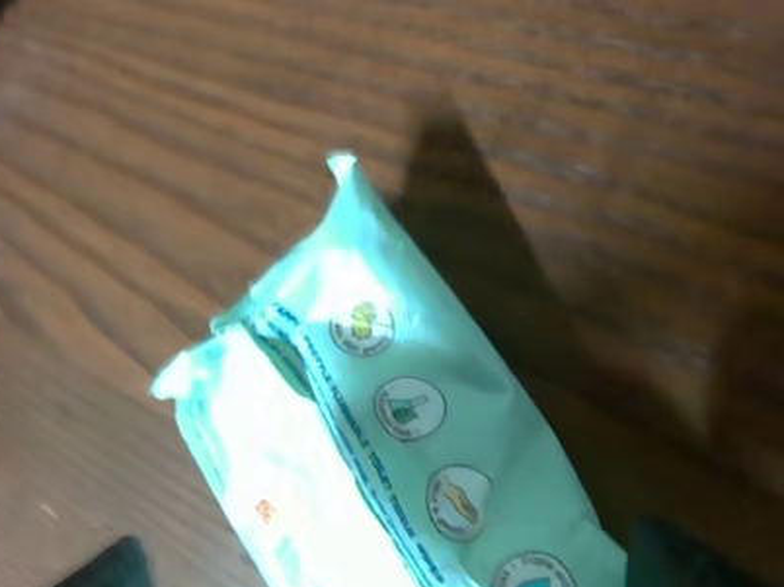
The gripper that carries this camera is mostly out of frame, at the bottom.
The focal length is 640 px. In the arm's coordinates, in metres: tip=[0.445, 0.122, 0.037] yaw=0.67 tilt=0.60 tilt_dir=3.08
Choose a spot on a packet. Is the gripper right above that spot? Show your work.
Packet: pixel (396, 467)
Spot straight below the gripper: (410, 551)
Gap right in the picture ≈ -0.004 m
Gap up in the picture ≈ 0.014 m
Picture right, in the arm's axes = (cos(yaw), sin(yaw)) = (cos(0.67), sin(0.67)) = (0.784, 0.621)
Picture up, in the arm's axes = (-sin(yaw), cos(yaw)) = (-0.621, 0.784)
Move = gap right × picture right + gap up × picture up = -0.004 × (0.784, 0.621) + 0.014 × (-0.621, 0.784) = (-0.012, 0.008) m
Goal = tip + move = (0.445, 0.122) + (-0.012, 0.008) = (0.433, 0.130) m
Distance to move = √((-0.012)² + 0.008²) = 0.014 m
Lined up (within 0.02 m)? 0.014 < 0.02, so yes
